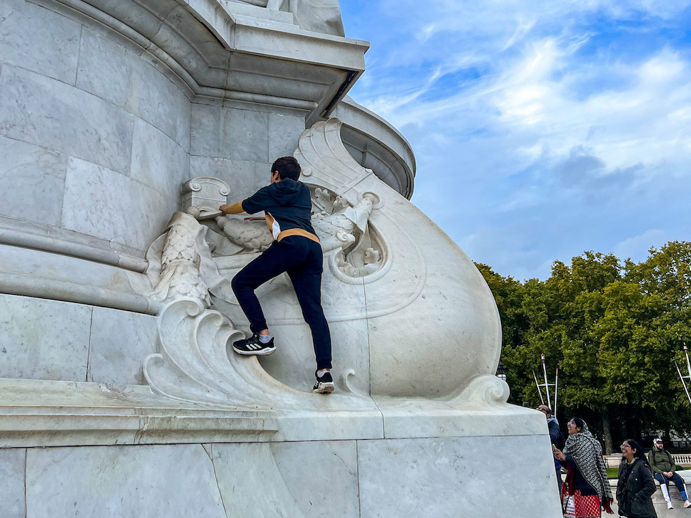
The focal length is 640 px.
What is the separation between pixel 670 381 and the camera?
1053 inches

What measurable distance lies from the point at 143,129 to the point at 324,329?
7.20ft

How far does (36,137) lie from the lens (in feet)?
14.2

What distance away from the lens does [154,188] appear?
5131 millimetres

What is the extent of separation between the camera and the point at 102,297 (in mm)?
4053

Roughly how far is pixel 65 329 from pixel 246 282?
129cm

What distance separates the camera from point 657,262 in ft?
99.8

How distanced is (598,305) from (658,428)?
22.8 feet

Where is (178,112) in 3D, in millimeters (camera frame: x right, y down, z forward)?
(-1502, -1318, 5752)

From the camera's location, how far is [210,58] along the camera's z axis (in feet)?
19.1

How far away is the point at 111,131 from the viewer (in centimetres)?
483

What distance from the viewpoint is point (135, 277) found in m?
4.51

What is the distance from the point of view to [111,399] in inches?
142

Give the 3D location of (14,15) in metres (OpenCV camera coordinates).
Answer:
(-2.33, -1.71, 4.51)

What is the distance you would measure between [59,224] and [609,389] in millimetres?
27585

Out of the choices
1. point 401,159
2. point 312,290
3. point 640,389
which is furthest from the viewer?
point 640,389

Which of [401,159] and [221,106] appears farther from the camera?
[401,159]

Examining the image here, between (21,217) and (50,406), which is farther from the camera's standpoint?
(21,217)

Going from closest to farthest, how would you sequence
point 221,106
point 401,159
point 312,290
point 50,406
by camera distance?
point 50,406, point 312,290, point 221,106, point 401,159

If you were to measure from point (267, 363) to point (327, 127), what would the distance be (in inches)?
98.1

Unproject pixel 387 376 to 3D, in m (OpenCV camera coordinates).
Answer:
(0.32, 0.89, 4.84)

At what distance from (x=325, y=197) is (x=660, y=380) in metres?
25.6

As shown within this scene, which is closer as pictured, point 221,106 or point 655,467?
point 221,106
